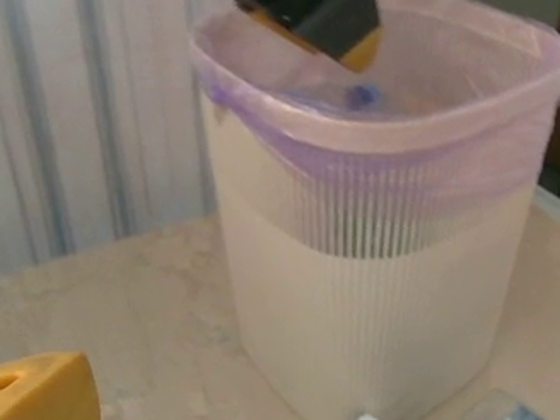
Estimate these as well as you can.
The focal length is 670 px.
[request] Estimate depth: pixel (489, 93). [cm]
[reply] Approximately 57.2cm
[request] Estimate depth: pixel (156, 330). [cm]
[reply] Approximately 68.2cm
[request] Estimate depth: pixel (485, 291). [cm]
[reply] Approximately 52.4cm
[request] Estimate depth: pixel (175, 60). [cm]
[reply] Approximately 79.9cm
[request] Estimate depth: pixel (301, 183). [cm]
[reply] Approximately 43.4cm
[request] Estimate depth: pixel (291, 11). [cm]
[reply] Approximately 39.1cm
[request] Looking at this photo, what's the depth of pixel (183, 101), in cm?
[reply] Approximately 83.1cm
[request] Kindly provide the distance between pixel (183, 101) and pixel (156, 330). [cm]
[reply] Approximately 28.8cm
